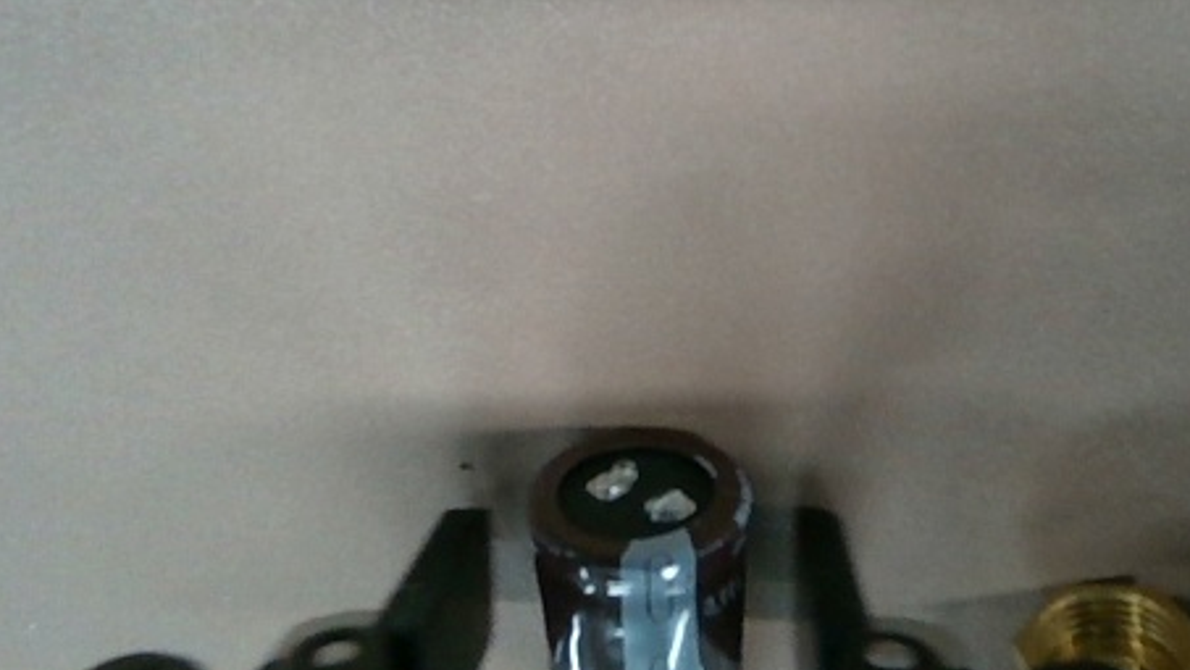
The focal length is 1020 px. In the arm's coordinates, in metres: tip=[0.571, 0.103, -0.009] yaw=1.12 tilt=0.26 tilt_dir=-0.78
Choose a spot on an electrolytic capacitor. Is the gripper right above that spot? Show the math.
Electrolytic capacitor: pixel (637, 629)
Spot straight below the gripper: (638, 601)
Error right in the image ≈ 0.005 m
Error up in the image ≈ 0.021 m (measured in the arm's xy plane; from this camera angle, the point appears below the landing spot)
Image right, in the arm's axes = (cos(yaw), sin(yaw)) = (cos(1.12), sin(1.12)) = (0.436, 0.900)
Image up, in the arm's axes = (-sin(yaw), cos(yaw)) = (-0.900, 0.436)
Move = error right × image right + error up × image up = 0.005 × (0.436, 0.900) + 0.021 × (-0.900, 0.436) = (-0.017, 0.014) m
Target = tip + move = (0.571, 0.103) + (-0.017, 0.014) = (0.554, 0.117) m
Length of the move = √((-0.017)² + 0.014²) = 0.022 m
Lined up (within 0.02 m)? 0.022 ≥ 0.02, so no
